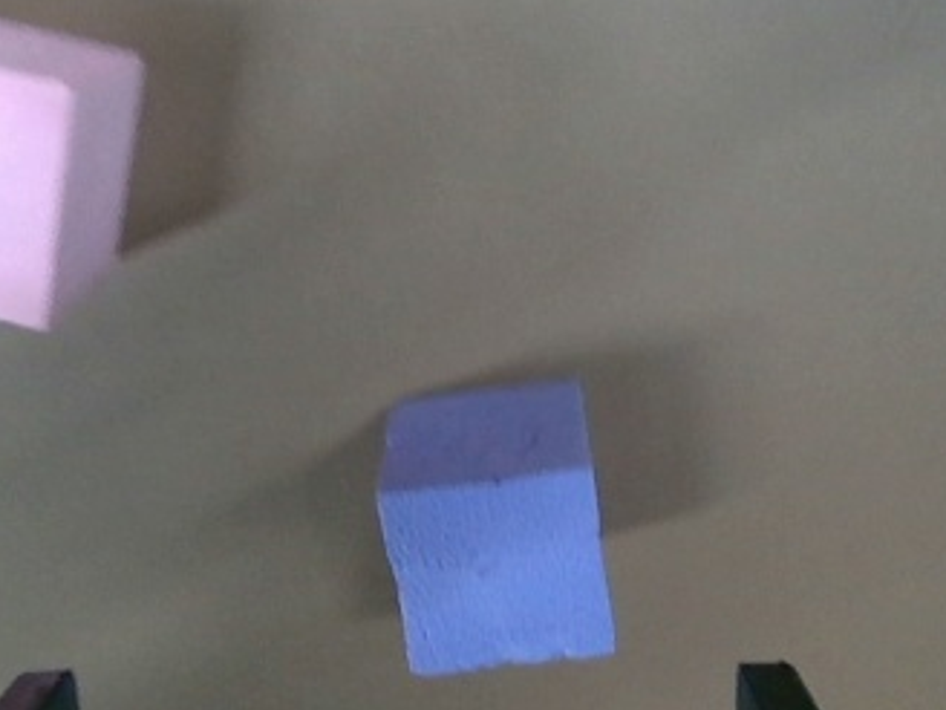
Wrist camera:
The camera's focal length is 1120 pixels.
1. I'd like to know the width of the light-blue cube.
approximately 5.7 centimeters
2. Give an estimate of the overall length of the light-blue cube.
approximately 8.0 centimeters
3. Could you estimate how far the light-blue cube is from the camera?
approximately 29.9 centimeters
